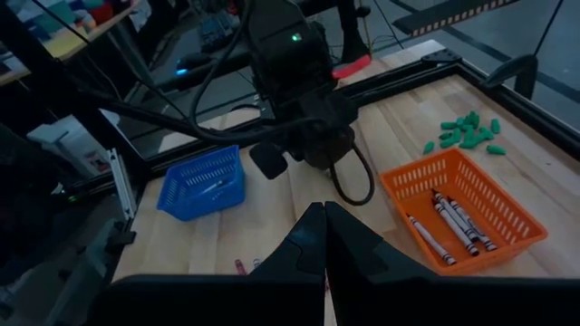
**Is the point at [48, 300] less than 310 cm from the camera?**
Yep.

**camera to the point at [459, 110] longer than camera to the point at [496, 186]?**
Yep.

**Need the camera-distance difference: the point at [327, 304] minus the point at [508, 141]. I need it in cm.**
Approximately -8.7 cm.

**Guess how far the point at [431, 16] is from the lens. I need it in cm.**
Approximately 275.7 cm.

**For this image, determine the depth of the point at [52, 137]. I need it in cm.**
Approximately 135.6 cm.

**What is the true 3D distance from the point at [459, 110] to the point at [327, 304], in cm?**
Approximately 40.7 cm.

